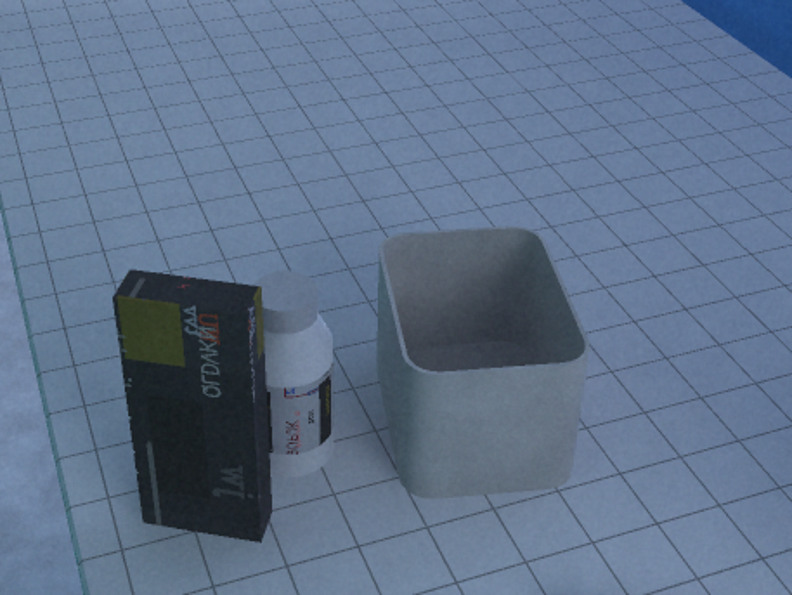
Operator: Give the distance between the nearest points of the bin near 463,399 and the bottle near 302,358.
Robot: 28 mm
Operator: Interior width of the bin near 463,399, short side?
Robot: 81 mm
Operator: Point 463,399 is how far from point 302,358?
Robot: 74 mm
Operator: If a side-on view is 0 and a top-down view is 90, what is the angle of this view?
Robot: 37 deg
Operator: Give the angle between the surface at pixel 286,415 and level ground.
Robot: 90 deg
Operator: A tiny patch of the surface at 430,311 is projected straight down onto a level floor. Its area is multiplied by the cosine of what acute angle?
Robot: 90 deg
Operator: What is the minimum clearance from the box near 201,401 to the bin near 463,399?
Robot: 63 mm
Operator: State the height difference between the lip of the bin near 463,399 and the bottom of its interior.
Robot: 74 mm
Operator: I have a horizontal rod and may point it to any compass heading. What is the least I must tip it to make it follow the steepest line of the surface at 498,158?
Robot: 0 deg
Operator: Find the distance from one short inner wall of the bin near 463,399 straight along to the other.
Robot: 106 mm
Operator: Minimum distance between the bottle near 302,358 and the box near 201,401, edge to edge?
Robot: 22 mm
